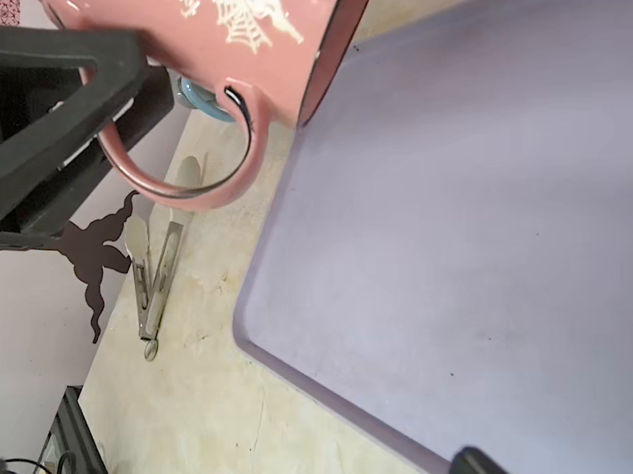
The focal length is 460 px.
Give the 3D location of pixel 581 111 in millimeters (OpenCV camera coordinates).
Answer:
(130, -60, 259)

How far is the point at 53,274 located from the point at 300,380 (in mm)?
558

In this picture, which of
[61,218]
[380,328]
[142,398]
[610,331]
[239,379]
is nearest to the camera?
[61,218]

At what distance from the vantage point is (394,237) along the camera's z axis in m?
0.317

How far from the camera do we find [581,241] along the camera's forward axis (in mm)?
238

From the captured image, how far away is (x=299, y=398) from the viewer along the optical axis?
1.084ft

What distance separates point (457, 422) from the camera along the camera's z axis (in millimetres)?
248

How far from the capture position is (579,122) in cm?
25.8

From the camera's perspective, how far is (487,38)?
32.1 cm

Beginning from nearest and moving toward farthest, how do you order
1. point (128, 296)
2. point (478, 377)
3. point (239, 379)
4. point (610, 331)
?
point (610, 331) → point (478, 377) → point (239, 379) → point (128, 296)

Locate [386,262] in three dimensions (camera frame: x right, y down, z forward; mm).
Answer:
(42, 15, 314)

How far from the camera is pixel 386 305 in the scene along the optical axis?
0.302 m

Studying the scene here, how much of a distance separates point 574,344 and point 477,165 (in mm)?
108

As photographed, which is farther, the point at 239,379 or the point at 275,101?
the point at 239,379

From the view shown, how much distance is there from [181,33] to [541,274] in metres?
0.197

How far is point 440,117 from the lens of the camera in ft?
1.066

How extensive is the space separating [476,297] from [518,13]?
172 mm

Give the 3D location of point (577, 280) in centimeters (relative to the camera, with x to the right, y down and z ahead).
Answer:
(11.4, 1.8, 23.3)

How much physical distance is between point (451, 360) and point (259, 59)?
18.5 cm

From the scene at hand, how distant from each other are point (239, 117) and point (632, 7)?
0.220 meters

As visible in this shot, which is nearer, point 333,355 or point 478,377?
point 478,377

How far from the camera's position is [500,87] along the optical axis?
29.9 cm

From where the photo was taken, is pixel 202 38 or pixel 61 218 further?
pixel 61 218
